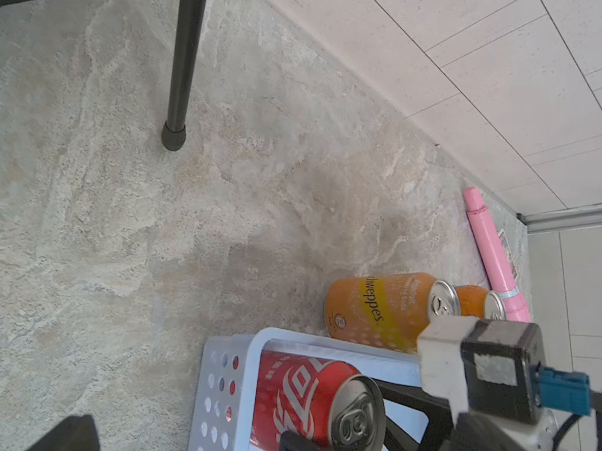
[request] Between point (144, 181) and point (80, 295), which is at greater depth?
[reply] Point (144, 181).
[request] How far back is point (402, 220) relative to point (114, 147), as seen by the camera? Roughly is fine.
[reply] 25 cm.
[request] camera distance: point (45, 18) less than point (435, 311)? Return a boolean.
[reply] True
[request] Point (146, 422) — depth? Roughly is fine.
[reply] 26 cm.
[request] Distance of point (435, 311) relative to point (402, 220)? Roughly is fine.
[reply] 21 cm.
